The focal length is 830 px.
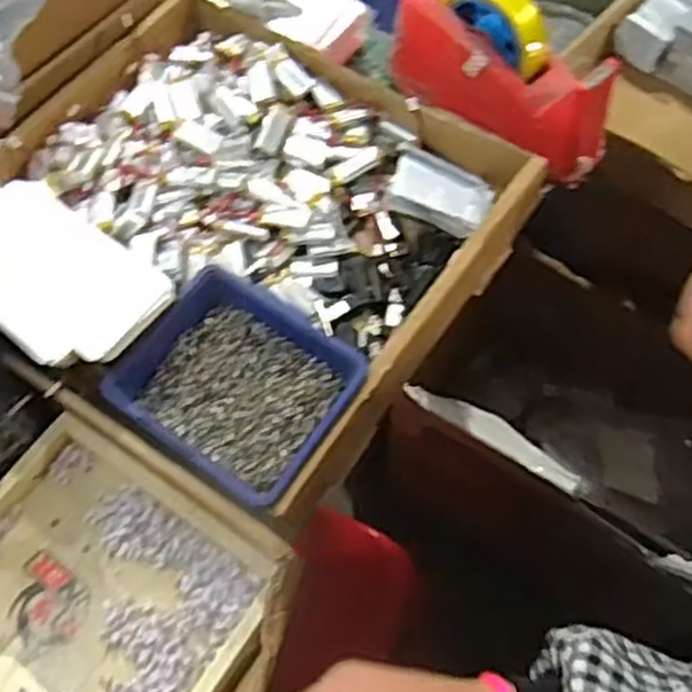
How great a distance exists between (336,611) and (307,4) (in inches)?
22.76

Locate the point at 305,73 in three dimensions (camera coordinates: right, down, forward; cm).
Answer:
(-3.6, -23.7, 69.8)

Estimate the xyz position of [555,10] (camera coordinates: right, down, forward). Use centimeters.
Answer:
(34.5, -56.1, 135.3)

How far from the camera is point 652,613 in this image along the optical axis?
45.87 inches

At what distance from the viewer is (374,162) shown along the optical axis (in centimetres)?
68.5

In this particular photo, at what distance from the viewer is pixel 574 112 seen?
631 millimetres

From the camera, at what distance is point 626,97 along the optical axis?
3.082 ft

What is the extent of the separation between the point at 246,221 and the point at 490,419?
1.588 feet

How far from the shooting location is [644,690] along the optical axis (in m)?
0.334

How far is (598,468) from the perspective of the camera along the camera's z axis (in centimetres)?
123.0

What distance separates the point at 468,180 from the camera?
25.86 inches

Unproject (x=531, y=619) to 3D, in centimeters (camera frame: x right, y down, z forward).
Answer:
(25.9, 38.1, 124.7)

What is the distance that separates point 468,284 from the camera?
2.087 ft

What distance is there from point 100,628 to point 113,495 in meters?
0.084

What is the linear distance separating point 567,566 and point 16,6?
1001mm

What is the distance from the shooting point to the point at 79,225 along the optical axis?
0.590 metres

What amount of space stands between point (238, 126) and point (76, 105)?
0.462 feet
